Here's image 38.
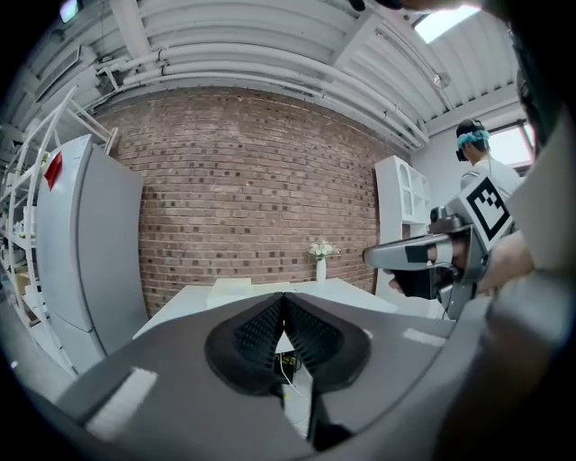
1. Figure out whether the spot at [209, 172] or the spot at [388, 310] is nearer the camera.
the spot at [388, 310]
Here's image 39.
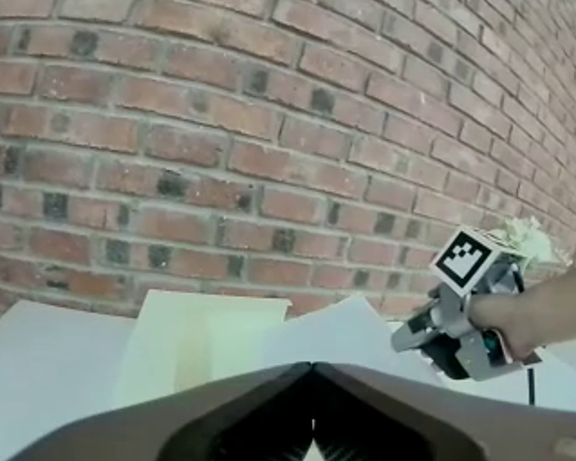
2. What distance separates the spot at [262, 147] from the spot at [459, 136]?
around 42.3 cm
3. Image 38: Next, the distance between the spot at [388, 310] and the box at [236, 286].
around 95.4 cm
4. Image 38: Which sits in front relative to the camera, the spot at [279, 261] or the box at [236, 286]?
the box at [236, 286]
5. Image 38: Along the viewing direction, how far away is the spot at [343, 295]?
around 78.7 cm
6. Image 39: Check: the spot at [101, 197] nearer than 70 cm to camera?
yes
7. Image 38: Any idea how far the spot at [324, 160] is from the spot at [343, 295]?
around 116.0 cm
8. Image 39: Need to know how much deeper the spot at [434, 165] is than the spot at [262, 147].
around 9.3 cm
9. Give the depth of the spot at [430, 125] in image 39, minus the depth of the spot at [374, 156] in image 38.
-97.5 cm
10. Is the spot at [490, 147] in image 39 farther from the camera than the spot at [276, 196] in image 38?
no
